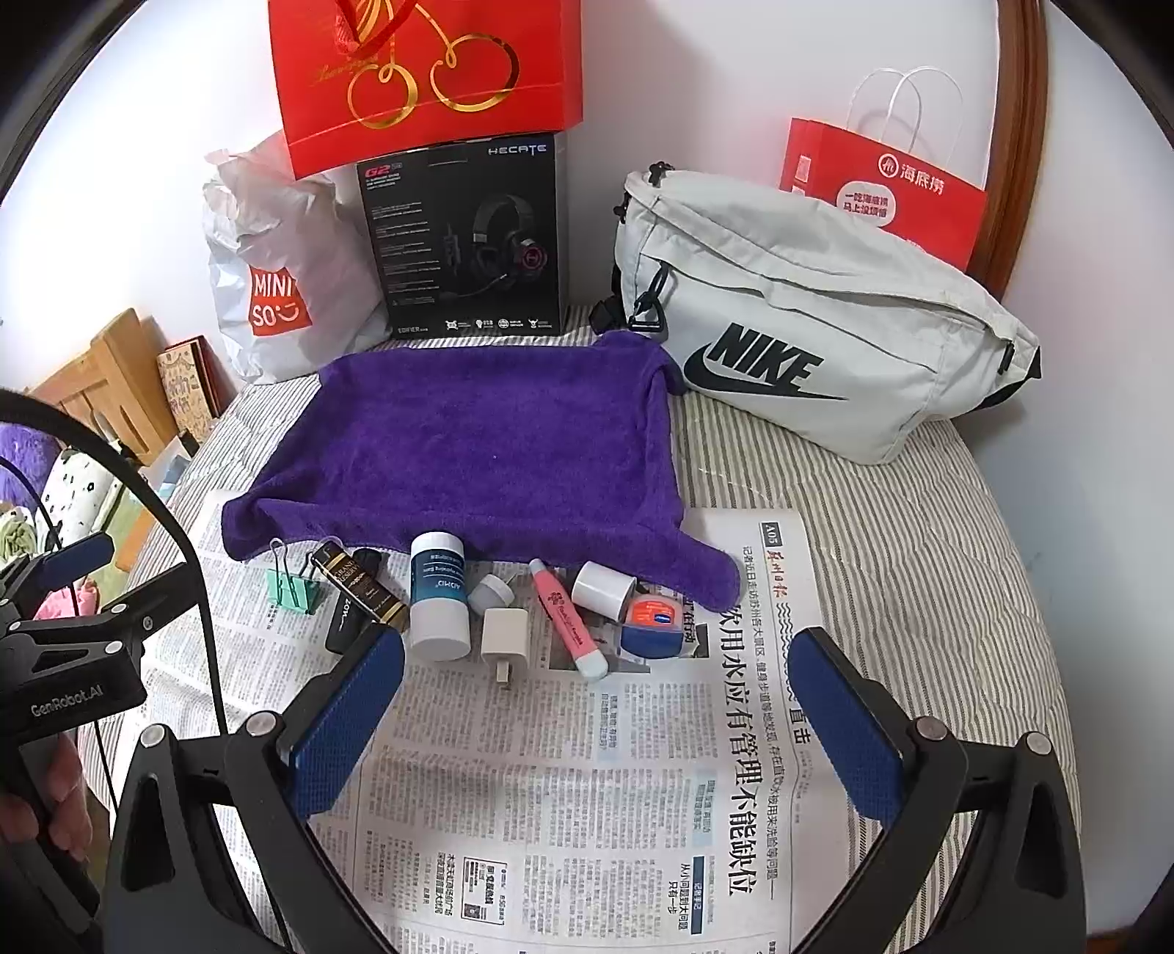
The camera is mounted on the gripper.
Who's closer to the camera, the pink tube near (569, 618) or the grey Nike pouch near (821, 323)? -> The nearer one is the pink tube.
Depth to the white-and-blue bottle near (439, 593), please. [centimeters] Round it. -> Roughly 24 centimeters.
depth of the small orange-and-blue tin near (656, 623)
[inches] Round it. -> Looks like 10 inches.
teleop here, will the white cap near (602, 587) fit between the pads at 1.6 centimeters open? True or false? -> false
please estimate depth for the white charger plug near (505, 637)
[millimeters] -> 236 millimeters from the camera.
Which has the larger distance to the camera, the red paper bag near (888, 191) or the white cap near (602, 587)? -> The red paper bag is deeper.
